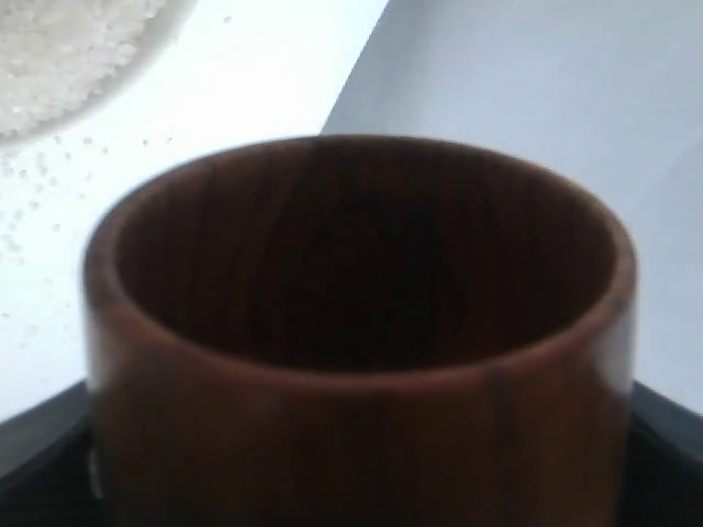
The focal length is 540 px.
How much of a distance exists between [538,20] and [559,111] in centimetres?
6.2

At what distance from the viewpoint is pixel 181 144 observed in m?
0.324

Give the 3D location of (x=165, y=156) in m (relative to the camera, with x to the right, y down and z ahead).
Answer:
(-0.109, -0.050, 0.319)

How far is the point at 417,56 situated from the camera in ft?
1.364

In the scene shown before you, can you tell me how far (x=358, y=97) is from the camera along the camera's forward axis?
1.471 ft

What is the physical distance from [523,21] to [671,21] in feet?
0.294

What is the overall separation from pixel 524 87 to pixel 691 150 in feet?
0.363

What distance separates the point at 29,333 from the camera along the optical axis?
323 mm

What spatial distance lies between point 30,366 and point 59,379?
43 mm

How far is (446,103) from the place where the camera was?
0.411 meters

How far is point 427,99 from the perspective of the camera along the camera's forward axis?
418 mm

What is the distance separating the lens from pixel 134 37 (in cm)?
17.4

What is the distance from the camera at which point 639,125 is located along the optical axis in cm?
33.6

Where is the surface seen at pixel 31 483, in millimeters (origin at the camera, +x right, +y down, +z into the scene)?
(-39, 30, 67)

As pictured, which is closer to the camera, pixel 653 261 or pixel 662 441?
pixel 662 441

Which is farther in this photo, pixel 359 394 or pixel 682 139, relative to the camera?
pixel 682 139

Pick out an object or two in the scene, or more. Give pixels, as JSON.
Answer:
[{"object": "wooden cup", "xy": [352, 363]}]

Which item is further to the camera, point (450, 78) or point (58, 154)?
point (450, 78)
